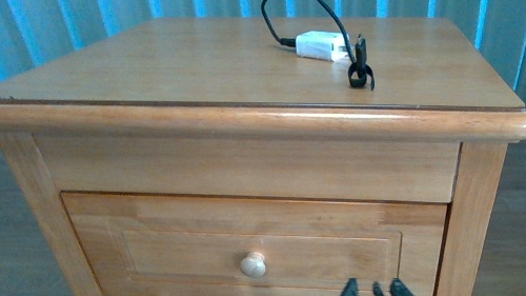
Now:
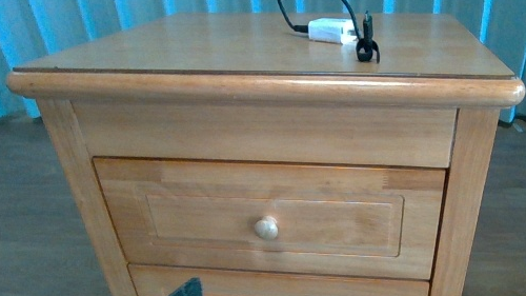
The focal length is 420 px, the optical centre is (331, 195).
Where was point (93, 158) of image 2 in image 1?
[60, 193]
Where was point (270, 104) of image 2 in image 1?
[254, 137]
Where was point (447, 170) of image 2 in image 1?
[449, 205]
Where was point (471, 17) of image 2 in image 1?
[468, 10]
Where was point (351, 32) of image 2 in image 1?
[342, 48]
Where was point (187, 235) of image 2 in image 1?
[168, 270]
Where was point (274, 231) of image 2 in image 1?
[261, 268]
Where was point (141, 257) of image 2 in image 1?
[120, 292]
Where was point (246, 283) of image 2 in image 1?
out of view
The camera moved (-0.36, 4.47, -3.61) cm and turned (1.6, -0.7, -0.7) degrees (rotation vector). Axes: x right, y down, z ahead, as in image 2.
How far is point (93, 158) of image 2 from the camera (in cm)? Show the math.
Match in image 1: (60, 193)
Lens distortion: small
Without the rotation = (60, 193) rotated by (-1.6, 0.7, 0.7) degrees = (67, 201)
Shift in y = 201 - 158 = 43 px
Pixels from centre = 201 - 195 = 6 px
Depth = (focal length * move down - pixels from centre * move ahead) / shift = (420 * 4.47 - 6 * (-3.61)) / 43 = (1877.4 - (-21.66)) / 43 = 1899.06 / 43 = 44.2 cm
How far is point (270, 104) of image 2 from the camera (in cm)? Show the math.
Match in image 1: (254, 137)
Lens distortion: small
Without the rotation = (254, 137) rotated by (-1.6, 0.7, 0.7) degrees = (260, 148)
Shift in y = 148 - 104 = 44 px
Pixels from centre = 148 - 195 = -47 px
Depth = (focal length * move down - pixels from centre * move ahead) / shift = (420 * 4.47 - (-47) * (-3.61)) / 44 = (1877.4 - 169.67) / 44 = 1707.73 / 44 = 38.8 cm
